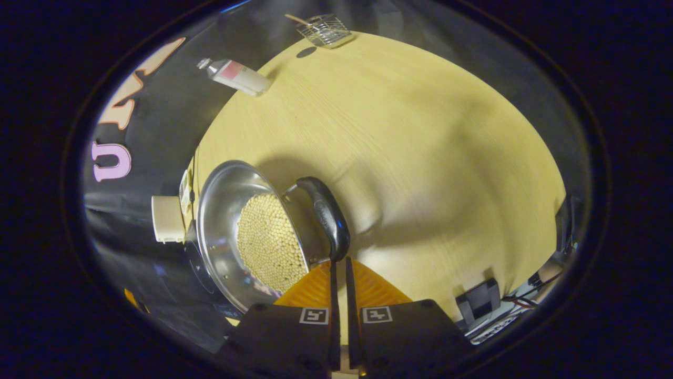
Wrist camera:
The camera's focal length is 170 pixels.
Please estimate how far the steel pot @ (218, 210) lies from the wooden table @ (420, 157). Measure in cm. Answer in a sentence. The segment joining the steel pot @ (218, 210) and the wooden table @ (420, 157) has a length of 31.9 centimetres.
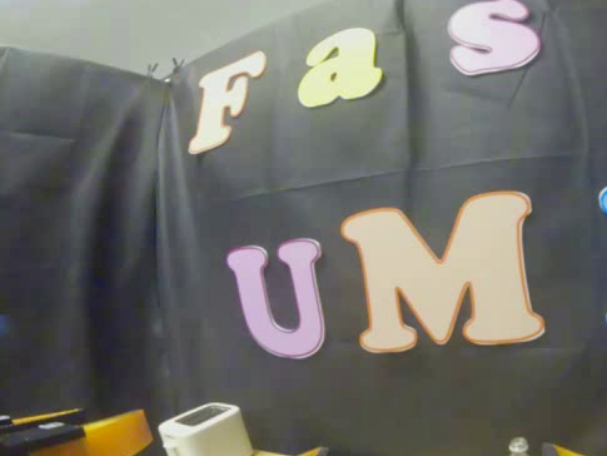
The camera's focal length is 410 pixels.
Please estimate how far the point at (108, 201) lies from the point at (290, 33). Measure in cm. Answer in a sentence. The segment joining the point at (108, 201) and the point at (290, 33) has a length of 72.1 centimetres.
